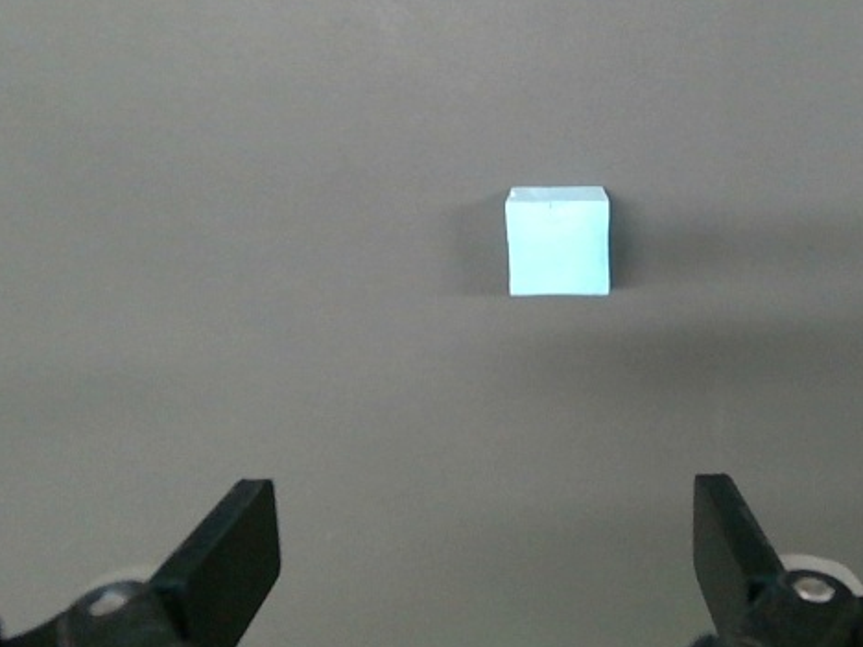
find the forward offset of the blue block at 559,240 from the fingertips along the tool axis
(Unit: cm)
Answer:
26.9 cm
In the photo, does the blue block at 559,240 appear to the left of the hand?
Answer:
No
